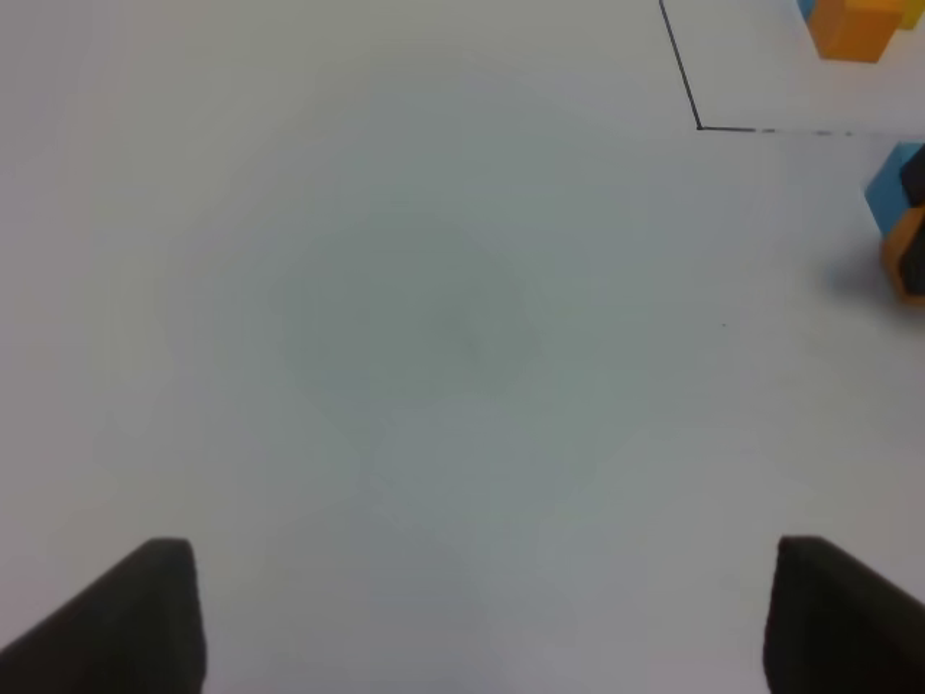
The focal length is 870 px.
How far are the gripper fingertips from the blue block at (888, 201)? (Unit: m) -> 0.437 m
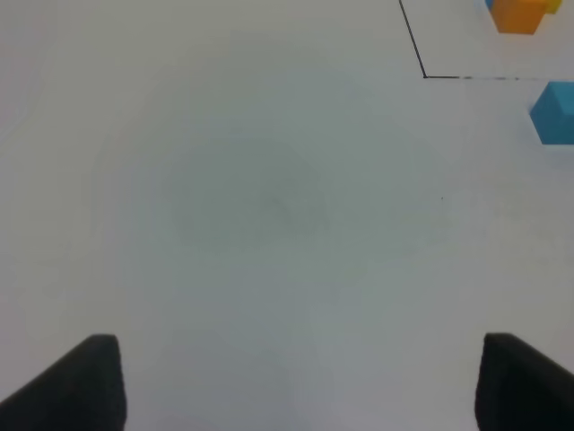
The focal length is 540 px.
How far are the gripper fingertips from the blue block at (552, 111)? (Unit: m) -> 0.428 m
